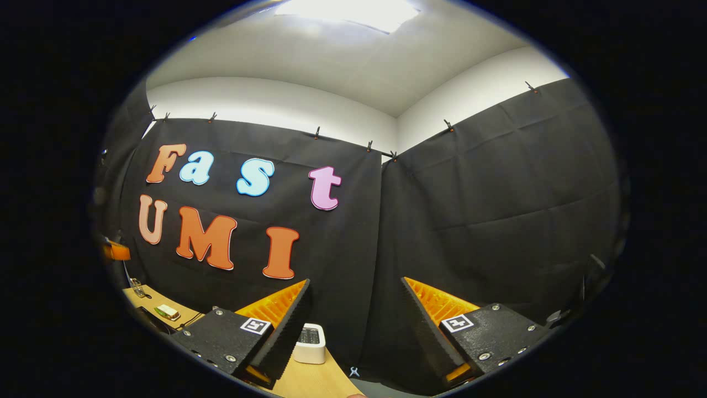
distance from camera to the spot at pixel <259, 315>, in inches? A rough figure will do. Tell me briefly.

Close to 3 in.

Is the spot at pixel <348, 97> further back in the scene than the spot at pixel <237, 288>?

Yes

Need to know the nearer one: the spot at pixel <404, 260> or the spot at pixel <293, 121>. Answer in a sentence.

The spot at pixel <404, 260> is nearer the lens.

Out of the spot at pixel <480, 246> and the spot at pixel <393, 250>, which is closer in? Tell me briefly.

Should be the spot at pixel <480, 246>.

